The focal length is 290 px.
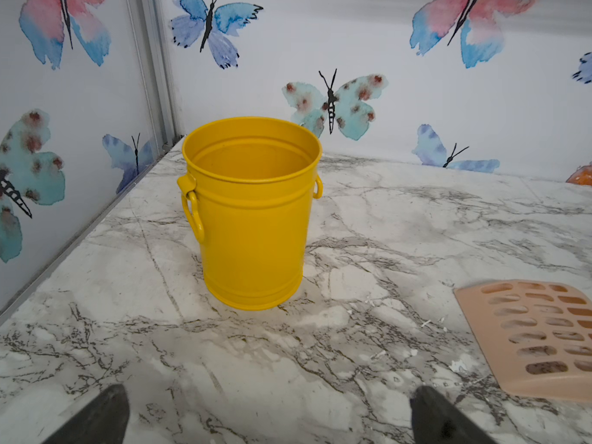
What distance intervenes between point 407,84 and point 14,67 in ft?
1.532

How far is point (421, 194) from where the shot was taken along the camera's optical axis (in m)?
0.391

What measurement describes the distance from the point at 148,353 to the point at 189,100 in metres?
0.407

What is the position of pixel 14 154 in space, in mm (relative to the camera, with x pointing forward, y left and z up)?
(262, 279, 63)

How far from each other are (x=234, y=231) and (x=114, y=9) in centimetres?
37.9

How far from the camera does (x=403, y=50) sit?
418 mm

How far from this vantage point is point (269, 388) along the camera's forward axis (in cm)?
19.0

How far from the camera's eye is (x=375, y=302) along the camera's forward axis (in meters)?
0.253

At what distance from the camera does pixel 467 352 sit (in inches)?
8.99

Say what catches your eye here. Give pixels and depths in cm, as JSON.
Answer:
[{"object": "peach scoop", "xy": [552, 340], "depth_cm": 21.7}, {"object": "yellow bucket", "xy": [251, 212], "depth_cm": 18.0}]

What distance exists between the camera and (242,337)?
21.4 centimetres

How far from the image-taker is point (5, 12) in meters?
0.242

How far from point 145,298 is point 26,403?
3.65 inches

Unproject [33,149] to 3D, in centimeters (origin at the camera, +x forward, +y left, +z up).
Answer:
(28.1, 27.7, 7.2)

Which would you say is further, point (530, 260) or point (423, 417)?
point (530, 260)

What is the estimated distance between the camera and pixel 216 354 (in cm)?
20.3

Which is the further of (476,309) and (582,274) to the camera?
(582,274)

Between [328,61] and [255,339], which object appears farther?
[328,61]
